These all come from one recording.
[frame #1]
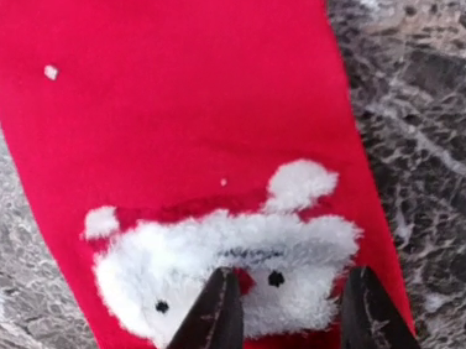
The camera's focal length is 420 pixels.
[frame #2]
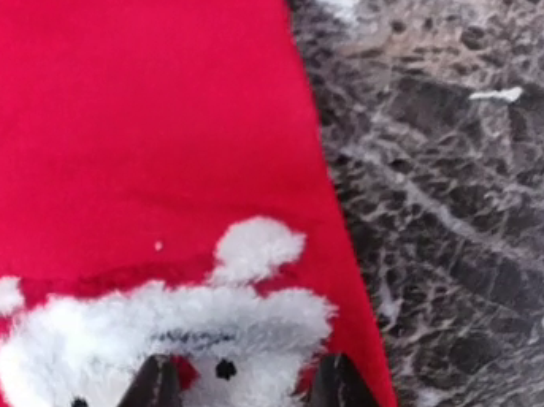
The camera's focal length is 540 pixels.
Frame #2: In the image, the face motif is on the left.
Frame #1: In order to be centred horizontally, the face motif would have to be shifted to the right.
